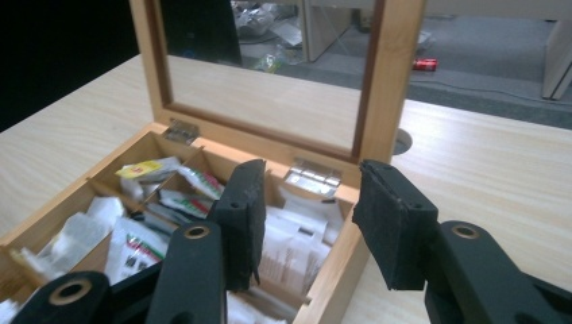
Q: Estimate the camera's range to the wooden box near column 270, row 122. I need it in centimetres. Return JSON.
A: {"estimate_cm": 23}
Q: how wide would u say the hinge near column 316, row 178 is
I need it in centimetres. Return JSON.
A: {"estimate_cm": 2}
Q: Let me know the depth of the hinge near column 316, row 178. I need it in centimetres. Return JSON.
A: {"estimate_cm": 21}
